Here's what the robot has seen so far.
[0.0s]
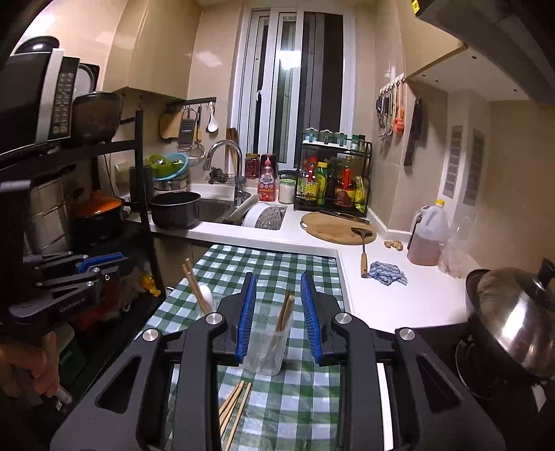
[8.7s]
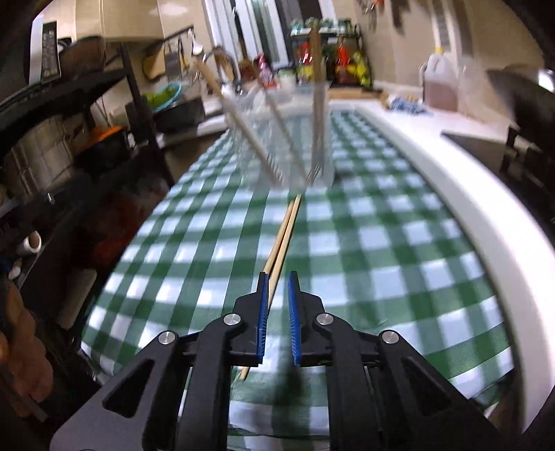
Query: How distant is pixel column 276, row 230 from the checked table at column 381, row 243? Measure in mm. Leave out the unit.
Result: 125
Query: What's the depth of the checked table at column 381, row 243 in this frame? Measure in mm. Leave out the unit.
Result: 213
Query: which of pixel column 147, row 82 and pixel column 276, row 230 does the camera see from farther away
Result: pixel column 147, row 82
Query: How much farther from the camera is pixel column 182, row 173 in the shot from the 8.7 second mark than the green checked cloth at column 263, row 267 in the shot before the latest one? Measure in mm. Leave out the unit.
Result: 169
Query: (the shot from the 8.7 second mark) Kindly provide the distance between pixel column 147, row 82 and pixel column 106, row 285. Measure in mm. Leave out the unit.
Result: 1504
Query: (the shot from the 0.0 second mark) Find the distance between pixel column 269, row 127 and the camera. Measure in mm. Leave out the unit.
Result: 1284
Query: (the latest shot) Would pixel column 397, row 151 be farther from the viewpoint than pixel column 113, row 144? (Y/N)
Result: N
